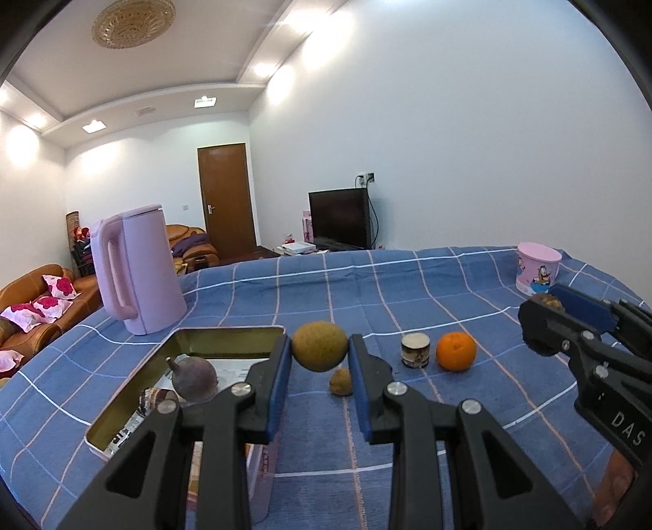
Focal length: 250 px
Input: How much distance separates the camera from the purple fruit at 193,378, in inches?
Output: Around 7.8 inches.
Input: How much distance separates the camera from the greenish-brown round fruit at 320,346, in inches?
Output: Around 4.3 inches.
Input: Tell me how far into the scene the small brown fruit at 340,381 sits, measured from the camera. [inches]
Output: Around 8.5 inches.
